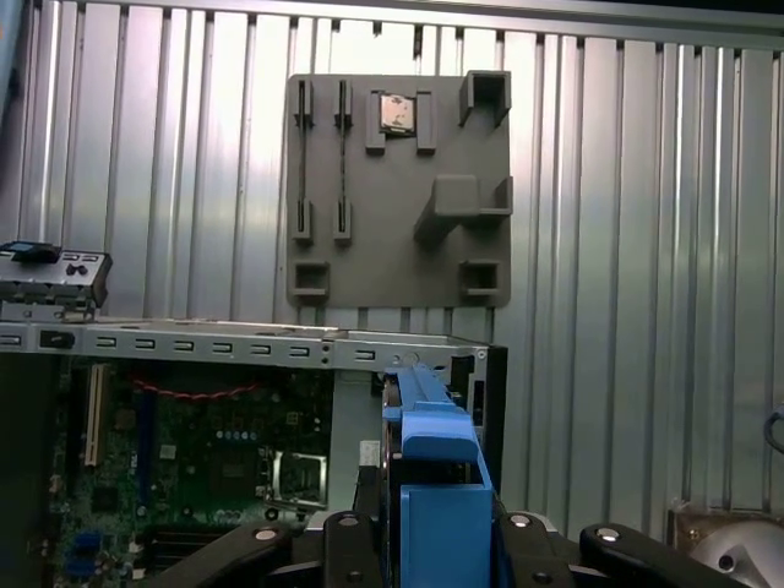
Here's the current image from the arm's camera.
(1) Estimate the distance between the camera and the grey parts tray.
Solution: 447 mm
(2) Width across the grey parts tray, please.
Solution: 200 mm
